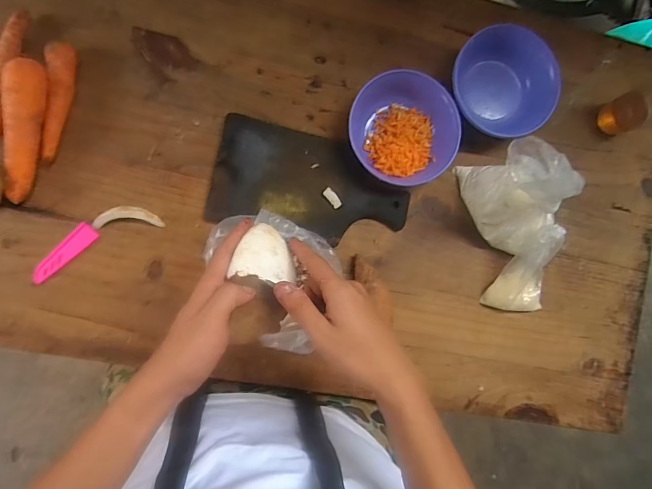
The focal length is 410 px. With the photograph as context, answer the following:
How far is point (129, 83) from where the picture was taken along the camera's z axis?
54.5cm

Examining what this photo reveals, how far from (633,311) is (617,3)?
139.7 cm

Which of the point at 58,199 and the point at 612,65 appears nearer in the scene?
the point at 58,199

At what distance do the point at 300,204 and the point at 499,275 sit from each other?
307mm

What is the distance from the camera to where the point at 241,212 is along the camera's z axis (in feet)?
1.772

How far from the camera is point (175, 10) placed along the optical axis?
1.816 feet

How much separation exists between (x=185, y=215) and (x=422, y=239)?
0.330m

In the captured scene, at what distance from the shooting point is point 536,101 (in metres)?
0.590

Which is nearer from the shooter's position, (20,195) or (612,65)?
(20,195)

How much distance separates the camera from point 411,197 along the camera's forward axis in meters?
0.582

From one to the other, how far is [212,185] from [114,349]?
9.54 inches

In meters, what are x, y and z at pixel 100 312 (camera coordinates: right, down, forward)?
(-0.285, 0.087, 0.528)

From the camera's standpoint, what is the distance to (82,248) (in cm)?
52.6

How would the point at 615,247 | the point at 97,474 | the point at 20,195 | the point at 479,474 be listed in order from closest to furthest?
the point at 97,474 < the point at 20,195 < the point at 615,247 < the point at 479,474

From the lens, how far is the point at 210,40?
556 mm

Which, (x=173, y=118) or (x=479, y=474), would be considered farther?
(x=479, y=474)

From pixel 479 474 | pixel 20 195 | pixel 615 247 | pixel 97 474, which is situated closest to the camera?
pixel 97 474

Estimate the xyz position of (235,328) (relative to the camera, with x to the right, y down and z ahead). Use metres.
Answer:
(-0.083, 0.078, 0.383)

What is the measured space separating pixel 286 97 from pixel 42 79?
294 mm

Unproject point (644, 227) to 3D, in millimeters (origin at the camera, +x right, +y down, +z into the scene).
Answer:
(531, -28, 666)

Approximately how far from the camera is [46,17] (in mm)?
531

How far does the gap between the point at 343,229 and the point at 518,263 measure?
0.252m

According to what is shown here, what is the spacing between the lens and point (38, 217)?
0.526 m
